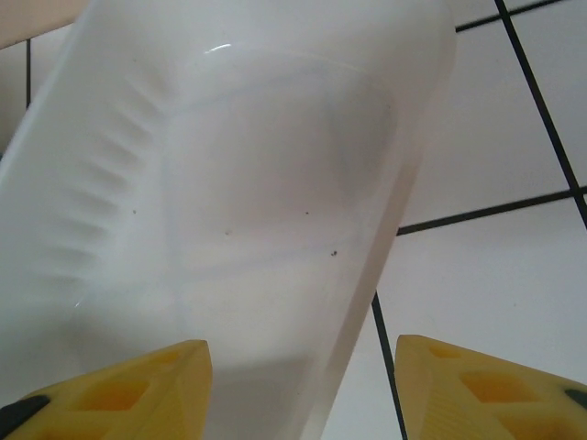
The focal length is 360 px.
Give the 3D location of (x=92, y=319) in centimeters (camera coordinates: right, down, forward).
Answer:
(-11.2, 5.3, 20.0)

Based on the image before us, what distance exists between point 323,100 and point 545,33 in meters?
0.116

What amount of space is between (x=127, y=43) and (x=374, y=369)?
0.201 meters

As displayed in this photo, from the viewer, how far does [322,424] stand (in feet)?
0.545

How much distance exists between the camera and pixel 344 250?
7.11 inches

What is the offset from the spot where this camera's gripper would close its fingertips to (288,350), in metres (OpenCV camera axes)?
(-0.004, 0.027, 0.081)

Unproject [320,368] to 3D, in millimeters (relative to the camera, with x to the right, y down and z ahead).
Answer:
(13, 68, 171)

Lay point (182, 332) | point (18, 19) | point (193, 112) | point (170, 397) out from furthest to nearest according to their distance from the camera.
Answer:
point (18, 19) → point (193, 112) → point (182, 332) → point (170, 397)

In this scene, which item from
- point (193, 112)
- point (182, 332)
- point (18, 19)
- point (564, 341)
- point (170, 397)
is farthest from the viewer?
point (18, 19)

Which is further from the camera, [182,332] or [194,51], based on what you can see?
[194,51]

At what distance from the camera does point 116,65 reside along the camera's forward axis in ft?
0.628

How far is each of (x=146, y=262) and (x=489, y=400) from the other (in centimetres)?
17.7

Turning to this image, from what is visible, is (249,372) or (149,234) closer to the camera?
(249,372)

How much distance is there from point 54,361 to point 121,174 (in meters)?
0.108

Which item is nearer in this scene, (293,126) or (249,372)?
(249,372)

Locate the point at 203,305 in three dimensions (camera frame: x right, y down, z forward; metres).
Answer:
(-0.047, 0.043, 0.188)

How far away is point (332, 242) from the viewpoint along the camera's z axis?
0.183 metres

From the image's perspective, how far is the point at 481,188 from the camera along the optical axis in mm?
173

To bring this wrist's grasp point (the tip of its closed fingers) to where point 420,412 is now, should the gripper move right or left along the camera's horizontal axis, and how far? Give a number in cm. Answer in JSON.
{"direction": "right", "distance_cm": 2.5}

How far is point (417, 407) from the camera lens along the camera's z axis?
77 mm

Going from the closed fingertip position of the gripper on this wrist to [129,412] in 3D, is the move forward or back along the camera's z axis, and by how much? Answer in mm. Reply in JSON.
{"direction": "back", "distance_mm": 34}

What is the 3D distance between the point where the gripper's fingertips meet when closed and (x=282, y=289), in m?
0.088

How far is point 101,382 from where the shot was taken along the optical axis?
6.9 cm

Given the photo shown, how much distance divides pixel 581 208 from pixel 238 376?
0.582 ft

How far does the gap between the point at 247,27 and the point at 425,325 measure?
7.71 inches

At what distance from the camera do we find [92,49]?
0.180m

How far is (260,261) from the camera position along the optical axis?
18.6cm
